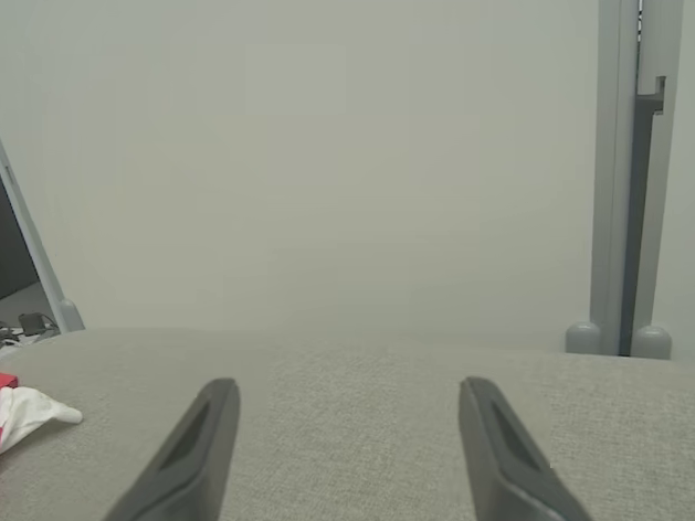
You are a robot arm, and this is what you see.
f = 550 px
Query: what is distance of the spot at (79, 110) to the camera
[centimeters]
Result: 87.0
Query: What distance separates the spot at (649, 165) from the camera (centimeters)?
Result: 56.2
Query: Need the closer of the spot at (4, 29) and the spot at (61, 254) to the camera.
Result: spot at (4, 29)
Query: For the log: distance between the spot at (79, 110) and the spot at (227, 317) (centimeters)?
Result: 38.6
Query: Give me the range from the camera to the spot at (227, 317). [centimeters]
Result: 89.3
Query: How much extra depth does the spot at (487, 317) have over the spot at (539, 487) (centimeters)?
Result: 61.6
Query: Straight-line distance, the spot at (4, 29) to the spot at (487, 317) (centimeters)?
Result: 83.5
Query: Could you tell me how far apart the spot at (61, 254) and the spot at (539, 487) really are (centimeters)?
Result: 109.8
